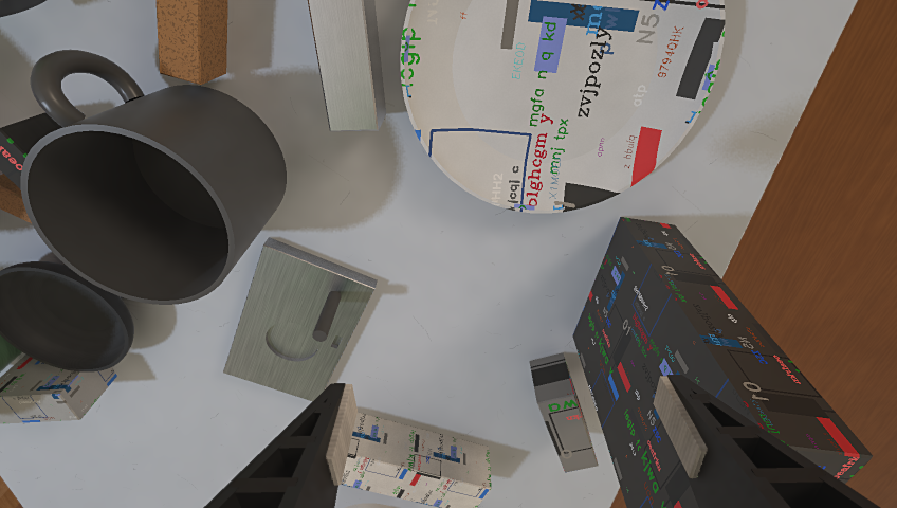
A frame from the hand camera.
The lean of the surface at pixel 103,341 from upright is 58 degrees.
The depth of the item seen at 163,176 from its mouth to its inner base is 7.6 cm.
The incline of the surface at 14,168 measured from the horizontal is 0 degrees.
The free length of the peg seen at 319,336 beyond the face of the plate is 4.1 cm.
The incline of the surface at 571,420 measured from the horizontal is 0 degrees.
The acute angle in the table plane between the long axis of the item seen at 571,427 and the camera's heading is 22 degrees.
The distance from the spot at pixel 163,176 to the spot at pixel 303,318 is 12.6 cm.
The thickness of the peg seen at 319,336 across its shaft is 0.9 cm.
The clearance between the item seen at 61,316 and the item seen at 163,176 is 6.8 cm.
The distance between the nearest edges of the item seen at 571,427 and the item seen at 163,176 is 21.5 cm.
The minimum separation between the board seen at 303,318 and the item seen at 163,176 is 1.1 cm.
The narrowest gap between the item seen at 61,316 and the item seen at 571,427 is 28.7 cm.
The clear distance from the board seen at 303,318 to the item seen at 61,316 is 6.3 cm.
